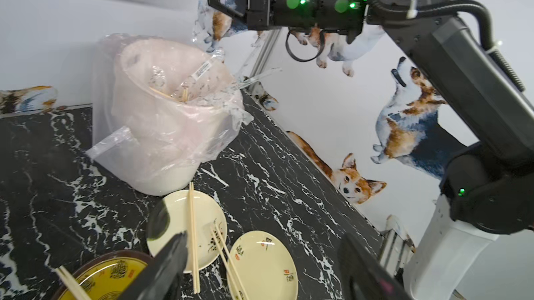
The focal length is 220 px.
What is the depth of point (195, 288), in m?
0.358
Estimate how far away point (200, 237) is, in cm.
43.7
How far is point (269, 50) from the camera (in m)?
0.904
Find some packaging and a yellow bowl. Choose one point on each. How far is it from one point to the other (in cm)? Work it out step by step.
Packaging: at (157, 134), depth ~ 32.0 cm
Yellow bowl: at (259, 255), depth ~ 46.3 cm
Difference across the image ~ 28.4 cm
Depth difference = 46.3 - 32.0 = 14.3 cm
Distance = sqrt(difference across the image**2 + depth difference**2) = sqrt(28.4**2 + 14.3**2) = 31.8 cm
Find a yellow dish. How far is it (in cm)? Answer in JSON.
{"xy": [108, 273], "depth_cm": 33.8}
